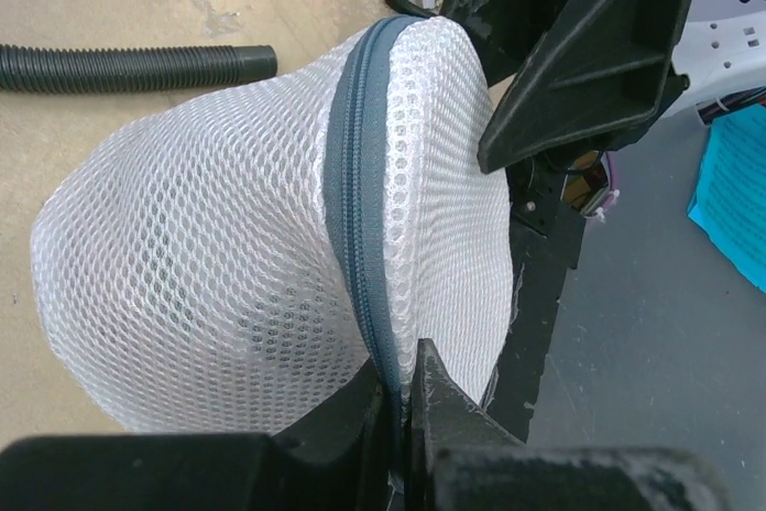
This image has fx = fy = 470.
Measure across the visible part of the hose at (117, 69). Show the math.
Real size ~ 2.6 cm
Opposite edges: (117, 91), (118, 49)
Apparent size = sqrt((118 - 117)**2 + (91 - 49)**2) = 42 px
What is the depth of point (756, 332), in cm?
62.1
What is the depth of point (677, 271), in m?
0.563
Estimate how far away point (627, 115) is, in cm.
18.8
